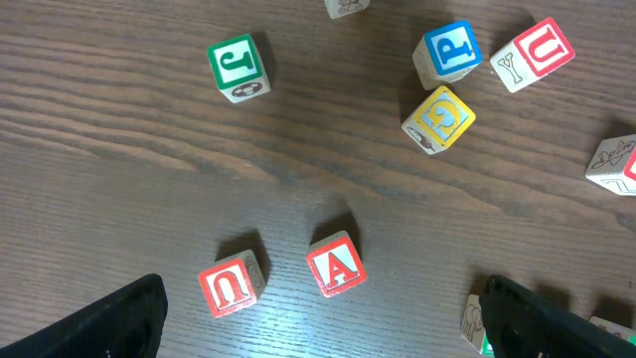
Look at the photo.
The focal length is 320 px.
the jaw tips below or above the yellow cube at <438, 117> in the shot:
below
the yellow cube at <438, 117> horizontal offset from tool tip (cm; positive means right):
7.4
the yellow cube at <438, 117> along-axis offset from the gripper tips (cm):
12.6
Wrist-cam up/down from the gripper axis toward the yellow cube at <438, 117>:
up
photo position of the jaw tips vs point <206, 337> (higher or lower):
higher
